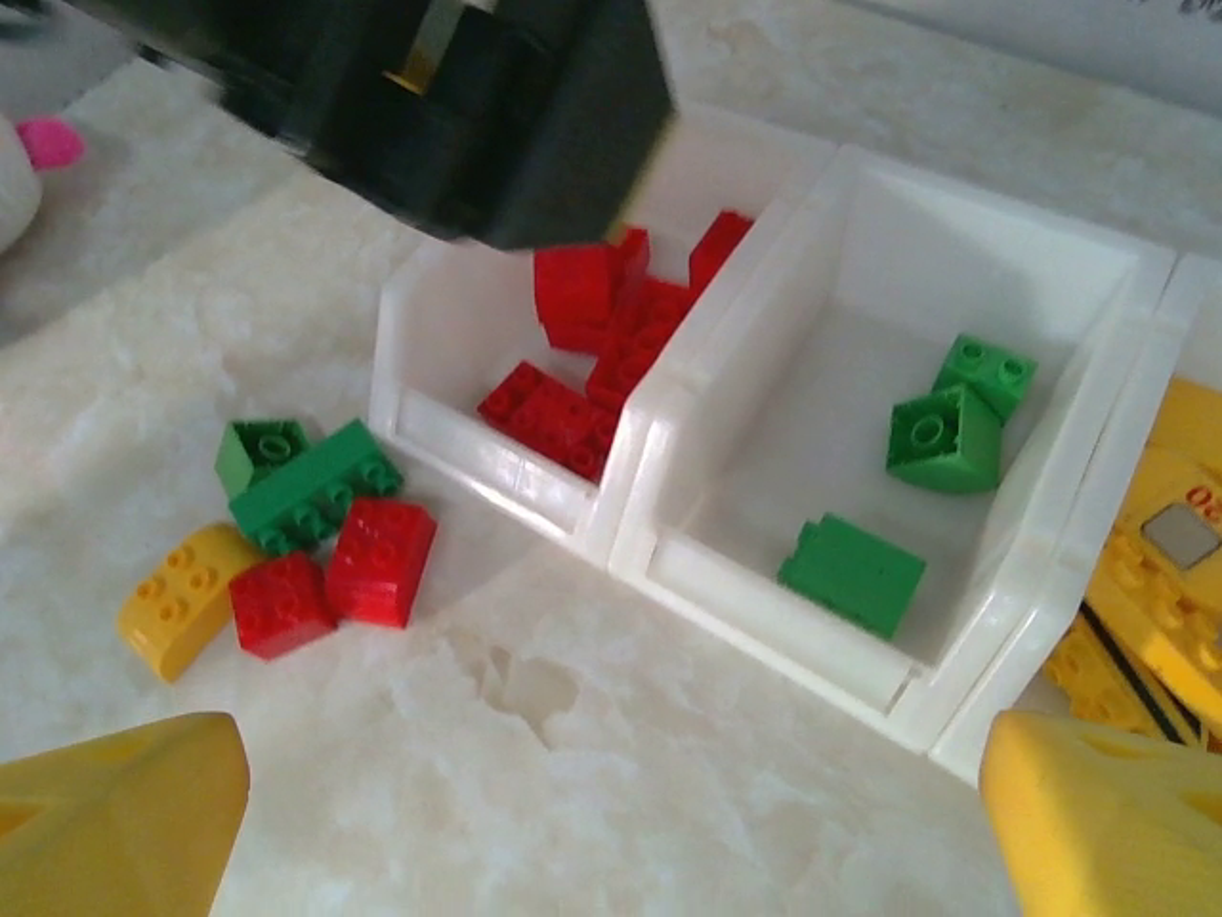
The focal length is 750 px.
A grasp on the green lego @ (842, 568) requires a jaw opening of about 4.1 cm.
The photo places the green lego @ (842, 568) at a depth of 25.7 cm.
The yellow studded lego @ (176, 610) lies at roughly 29.5 cm from the camera.
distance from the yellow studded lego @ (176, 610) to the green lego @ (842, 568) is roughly 25.6 cm
